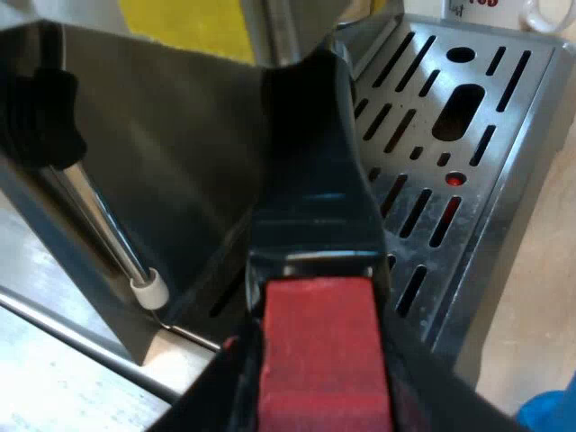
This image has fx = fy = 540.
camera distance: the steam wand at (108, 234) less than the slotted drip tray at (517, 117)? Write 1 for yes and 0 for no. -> 1
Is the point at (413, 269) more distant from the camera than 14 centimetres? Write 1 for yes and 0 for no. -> 1
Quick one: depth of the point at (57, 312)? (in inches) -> 10.7 inches.
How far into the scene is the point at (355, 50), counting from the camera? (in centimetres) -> 36.0 centimetres.
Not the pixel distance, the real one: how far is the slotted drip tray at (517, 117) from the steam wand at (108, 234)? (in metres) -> 0.237 metres.
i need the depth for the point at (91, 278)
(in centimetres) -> 21.5 centimetres.
